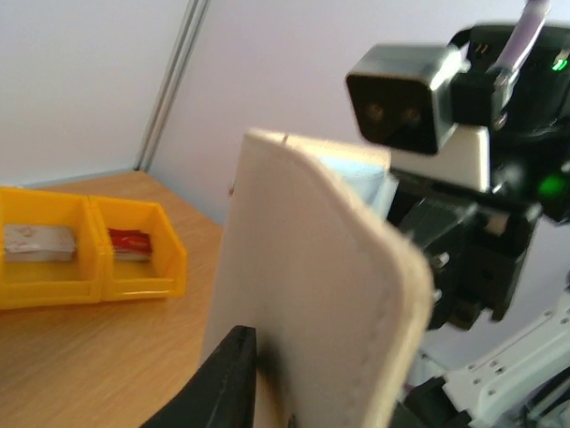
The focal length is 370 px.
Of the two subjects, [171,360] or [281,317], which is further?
[171,360]

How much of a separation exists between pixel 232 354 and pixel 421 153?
130 mm

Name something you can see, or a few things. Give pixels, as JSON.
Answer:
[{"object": "yellow bin tray", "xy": [141, 279]}]

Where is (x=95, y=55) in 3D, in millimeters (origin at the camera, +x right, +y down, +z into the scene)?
(-339, -282, 647)

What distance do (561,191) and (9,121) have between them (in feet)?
2.378

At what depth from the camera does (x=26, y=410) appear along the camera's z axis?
36.5 cm

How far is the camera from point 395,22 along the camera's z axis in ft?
2.137

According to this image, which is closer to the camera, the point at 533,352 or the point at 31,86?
the point at 533,352

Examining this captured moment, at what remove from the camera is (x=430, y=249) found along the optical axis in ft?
0.503

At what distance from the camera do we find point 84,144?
745mm

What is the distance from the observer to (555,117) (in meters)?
0.211

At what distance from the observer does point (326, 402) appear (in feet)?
0.212

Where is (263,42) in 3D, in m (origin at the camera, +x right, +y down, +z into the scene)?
(-0.044, -0.352, 0.751)

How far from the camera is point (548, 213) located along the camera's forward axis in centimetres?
24.3

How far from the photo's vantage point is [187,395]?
6.0 cm

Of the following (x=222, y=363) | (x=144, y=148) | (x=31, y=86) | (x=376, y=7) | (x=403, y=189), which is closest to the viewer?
(x=222, y=363)

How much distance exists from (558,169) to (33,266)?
60.8cm

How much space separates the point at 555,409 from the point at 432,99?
829 mm
